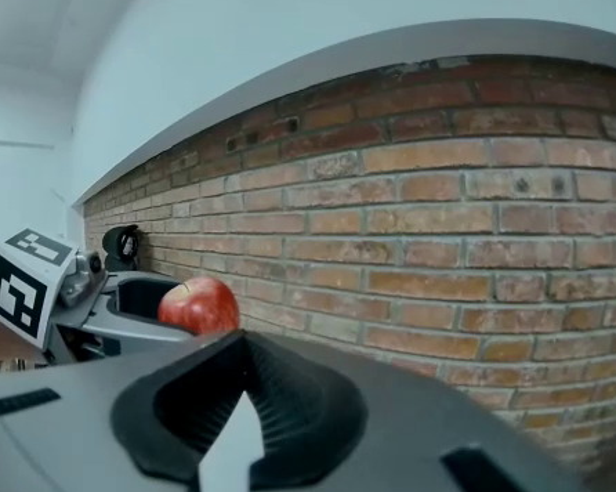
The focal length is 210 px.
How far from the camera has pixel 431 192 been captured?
351mm

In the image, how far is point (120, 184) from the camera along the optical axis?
2.755 ft

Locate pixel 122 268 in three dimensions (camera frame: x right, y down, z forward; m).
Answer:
(-0.752, 0.110, 0.647)

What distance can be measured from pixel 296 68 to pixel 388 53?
0.16m

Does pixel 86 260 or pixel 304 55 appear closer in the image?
pixel 86 260

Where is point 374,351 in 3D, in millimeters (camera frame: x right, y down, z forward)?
(144, 217, 420)

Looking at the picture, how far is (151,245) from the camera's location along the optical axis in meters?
0.73

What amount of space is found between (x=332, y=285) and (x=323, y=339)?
130mm

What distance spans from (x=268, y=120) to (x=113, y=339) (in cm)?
51.3

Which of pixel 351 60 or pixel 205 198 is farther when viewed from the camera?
pixel 205 198

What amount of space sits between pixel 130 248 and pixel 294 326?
839 millimetres

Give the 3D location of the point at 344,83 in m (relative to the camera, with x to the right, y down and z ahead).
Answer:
(0.091, -0.332, 0.372)

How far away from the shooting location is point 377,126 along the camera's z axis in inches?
14.44

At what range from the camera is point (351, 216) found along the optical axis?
412 mm

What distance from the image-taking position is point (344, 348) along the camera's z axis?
0.45 m

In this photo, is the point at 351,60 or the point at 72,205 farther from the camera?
the point at 72,205

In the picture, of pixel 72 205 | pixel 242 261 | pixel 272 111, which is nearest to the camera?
pixel 272 111

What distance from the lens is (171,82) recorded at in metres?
0.39

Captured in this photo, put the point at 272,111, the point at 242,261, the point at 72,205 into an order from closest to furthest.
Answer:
the point at 272,111 < the point at 242,261 < the point at 72,205

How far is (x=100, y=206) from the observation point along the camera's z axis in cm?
105.2

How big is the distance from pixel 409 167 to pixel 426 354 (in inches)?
13.74

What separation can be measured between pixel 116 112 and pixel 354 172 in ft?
3.29

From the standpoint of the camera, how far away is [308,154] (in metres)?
0.43
